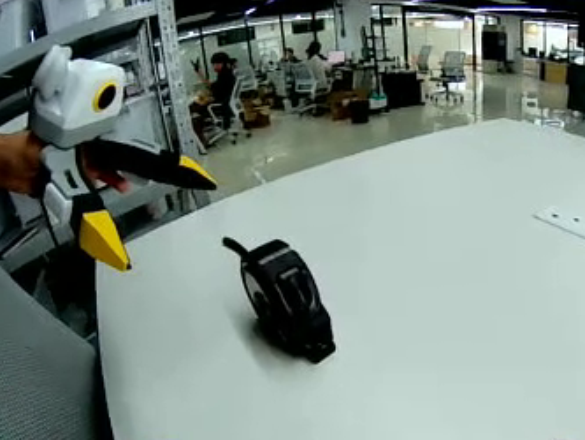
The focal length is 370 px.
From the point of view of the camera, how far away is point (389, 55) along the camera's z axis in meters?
5.589

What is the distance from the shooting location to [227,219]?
619 millimetres

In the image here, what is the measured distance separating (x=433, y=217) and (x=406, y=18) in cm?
626.9

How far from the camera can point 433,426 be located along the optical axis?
22.1 cm

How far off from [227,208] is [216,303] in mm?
273

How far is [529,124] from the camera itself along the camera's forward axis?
3.143 feet

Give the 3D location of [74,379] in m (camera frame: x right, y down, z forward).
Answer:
(-0.239, 0.151, 0.317)

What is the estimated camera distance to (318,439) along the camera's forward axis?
0.769ft

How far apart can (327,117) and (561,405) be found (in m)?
5.039

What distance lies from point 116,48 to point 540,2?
6.408 metres

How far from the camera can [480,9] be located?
5.174m

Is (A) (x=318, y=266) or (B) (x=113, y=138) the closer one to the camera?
(B) (x=113, y=138)

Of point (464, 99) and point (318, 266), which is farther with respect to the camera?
point (464, 99)

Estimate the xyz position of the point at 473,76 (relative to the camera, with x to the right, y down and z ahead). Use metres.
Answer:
(2.753, -2.417, 5.175)

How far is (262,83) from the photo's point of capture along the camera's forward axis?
5.704 meters

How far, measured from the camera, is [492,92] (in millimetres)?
4588

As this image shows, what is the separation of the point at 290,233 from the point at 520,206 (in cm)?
35.1

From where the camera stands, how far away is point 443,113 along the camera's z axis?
4325 millimetres

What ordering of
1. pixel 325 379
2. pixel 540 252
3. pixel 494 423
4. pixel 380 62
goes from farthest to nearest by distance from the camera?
pixel 380 62 > pixel 540 252 > pixel 325 379 > pixel 494 423

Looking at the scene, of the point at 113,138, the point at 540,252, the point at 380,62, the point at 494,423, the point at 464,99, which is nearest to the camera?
the point at 494,423

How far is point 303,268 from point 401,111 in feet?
15.903

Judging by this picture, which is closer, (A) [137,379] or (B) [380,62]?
(A) [137,379]

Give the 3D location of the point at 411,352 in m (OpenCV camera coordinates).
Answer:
(0.100, 0.113, 0.290)
